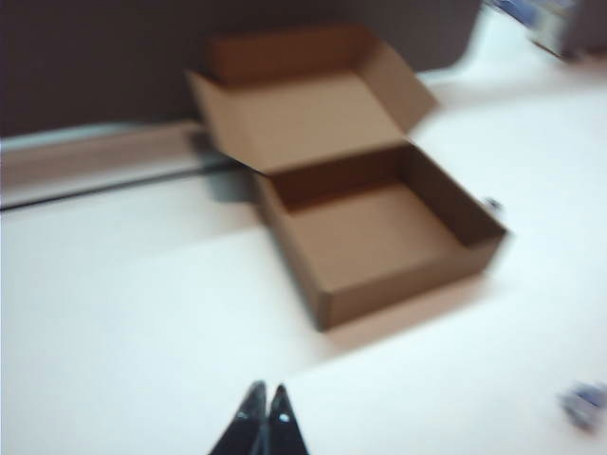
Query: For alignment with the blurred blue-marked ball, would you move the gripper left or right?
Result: right
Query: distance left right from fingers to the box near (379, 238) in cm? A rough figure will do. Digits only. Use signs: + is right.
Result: 9
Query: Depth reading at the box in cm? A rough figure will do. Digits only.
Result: 50
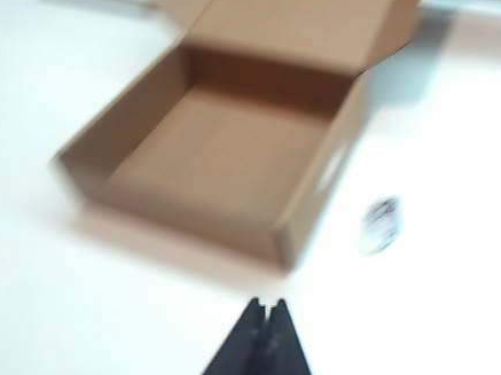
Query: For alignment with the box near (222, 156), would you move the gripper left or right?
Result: left
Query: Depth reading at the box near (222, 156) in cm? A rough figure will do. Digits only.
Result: 49
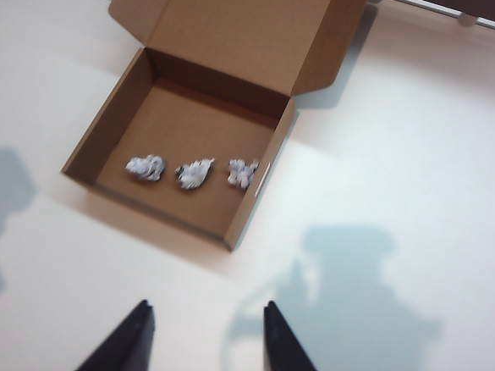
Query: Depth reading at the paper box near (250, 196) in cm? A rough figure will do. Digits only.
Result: 40
